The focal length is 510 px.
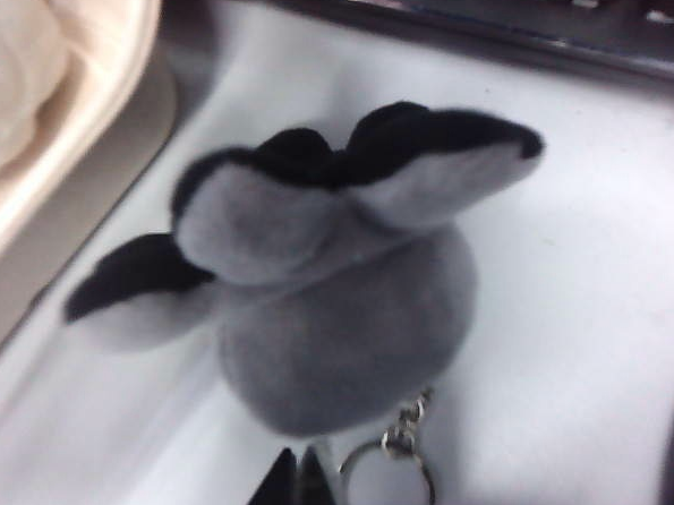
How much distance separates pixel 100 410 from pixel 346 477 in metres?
0.071

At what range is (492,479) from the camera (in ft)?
0.413

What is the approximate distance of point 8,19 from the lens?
0.129m

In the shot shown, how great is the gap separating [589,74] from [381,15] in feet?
0.185

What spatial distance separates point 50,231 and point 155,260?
6.1 cm

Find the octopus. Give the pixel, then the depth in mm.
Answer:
[327, 289], 86 mm

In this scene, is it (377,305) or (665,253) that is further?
(665,253)

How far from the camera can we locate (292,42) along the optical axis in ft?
0.497

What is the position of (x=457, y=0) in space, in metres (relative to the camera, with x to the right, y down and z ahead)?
(0.027, -0.057, 0.117)

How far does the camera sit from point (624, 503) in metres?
0.120

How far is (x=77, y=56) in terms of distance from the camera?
0.156 m

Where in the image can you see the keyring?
(385, 484)

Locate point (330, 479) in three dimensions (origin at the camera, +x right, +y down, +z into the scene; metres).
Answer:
(-0.002, 0.058, 0.132)

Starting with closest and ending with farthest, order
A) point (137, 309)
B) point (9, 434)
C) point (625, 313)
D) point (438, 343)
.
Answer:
1. point (137, 309)
2. point (438, 343)
3. point (625, 313)
4. point (9, 434)

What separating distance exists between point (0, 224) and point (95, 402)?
6.4cm

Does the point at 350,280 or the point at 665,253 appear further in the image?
the point at 665,253

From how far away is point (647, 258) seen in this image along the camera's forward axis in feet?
0.418

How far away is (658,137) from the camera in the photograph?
0.131 meters

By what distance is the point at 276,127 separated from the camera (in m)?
0.149
